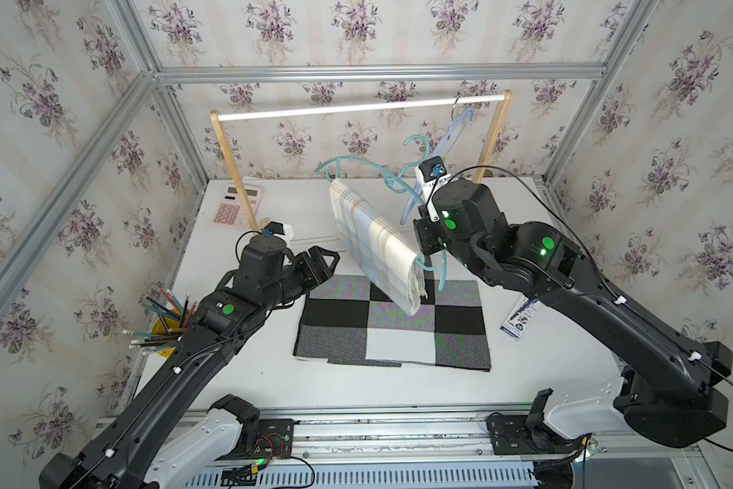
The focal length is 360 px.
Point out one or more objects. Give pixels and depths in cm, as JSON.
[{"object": "pink calculator", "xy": [230, 212], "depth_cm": 111.7}, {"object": "yellow pencil cup", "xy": [164, 320], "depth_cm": 80.2}]
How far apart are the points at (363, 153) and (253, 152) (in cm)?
36.4
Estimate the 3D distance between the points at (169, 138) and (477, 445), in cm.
112.2
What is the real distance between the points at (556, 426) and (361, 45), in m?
0.93
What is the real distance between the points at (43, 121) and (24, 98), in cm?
4.8
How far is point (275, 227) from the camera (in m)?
0.69
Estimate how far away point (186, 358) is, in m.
0.47
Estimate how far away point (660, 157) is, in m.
0.84
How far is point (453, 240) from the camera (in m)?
0.47
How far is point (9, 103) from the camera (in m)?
0.60
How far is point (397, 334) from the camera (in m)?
0.89
